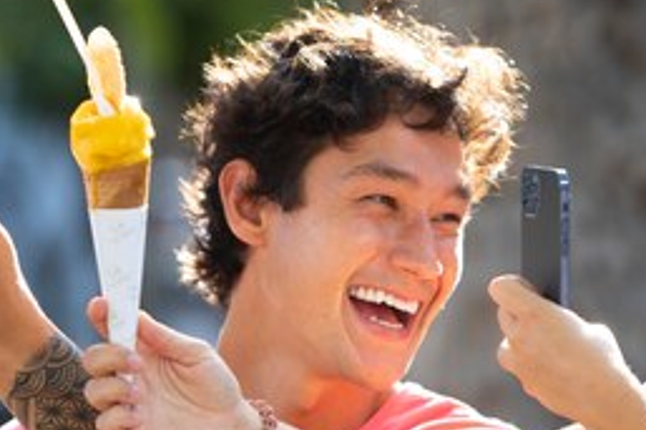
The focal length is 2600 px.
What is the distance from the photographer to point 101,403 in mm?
2654

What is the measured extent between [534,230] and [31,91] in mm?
19840

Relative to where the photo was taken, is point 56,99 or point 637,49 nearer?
point 637,49

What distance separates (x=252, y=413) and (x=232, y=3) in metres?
13.9

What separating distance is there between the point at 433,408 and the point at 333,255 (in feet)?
0.75

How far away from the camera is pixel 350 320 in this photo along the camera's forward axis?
9.94ft

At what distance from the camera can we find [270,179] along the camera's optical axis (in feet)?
10.3

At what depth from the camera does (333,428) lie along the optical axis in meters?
3.11

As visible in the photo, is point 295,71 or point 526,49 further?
point 526,49

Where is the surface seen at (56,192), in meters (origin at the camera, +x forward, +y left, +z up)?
(26.79, 2.74, 0.23)

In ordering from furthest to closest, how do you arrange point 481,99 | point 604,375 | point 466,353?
point 466,353, point 481,99, point 604,375

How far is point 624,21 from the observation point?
6.91m

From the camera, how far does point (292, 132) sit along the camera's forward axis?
312 centimetres

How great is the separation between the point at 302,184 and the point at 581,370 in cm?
63

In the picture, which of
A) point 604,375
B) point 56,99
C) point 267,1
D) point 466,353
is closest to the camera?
point 604,375

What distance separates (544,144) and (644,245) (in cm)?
38

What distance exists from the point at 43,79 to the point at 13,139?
2.49 meters

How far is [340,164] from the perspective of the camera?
3069mm

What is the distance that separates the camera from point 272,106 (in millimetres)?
3143

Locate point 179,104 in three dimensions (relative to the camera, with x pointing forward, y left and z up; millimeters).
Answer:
(22320, 1228, 948)

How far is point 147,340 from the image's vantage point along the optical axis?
268cm

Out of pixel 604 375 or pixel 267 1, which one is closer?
pixel 604 375

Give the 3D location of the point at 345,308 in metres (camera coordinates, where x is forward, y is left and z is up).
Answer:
(3.04, -0.03, -0.11)
